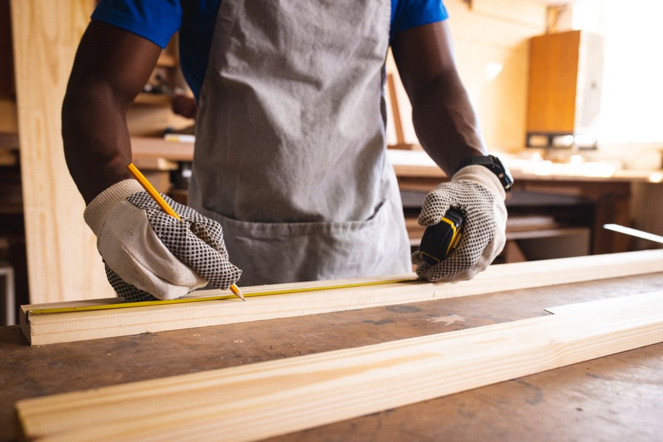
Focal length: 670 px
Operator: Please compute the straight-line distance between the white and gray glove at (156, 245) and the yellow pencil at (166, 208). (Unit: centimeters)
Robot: 4.1 cm
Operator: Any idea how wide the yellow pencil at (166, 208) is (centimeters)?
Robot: 0.8 cm
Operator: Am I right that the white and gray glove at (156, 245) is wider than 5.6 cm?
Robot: yes
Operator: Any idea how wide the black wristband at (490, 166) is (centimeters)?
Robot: 1.9 cm
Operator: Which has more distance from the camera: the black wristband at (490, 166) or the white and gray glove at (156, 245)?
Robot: the black wristband
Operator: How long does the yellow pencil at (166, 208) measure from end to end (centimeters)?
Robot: 17.6 cm
